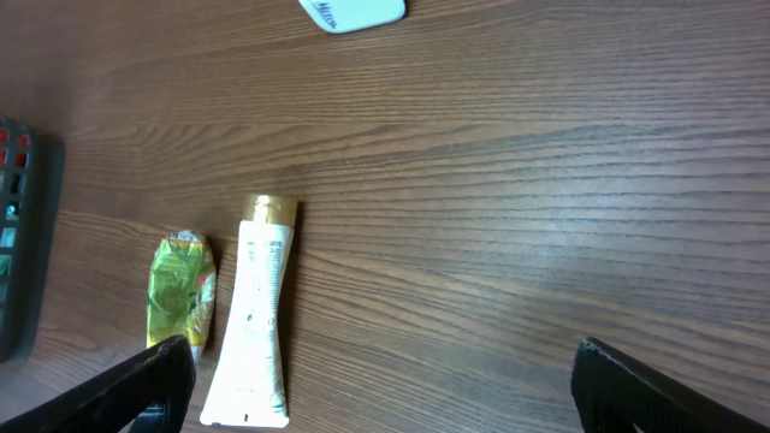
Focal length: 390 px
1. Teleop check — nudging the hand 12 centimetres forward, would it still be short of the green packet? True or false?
true
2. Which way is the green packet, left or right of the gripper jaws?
left
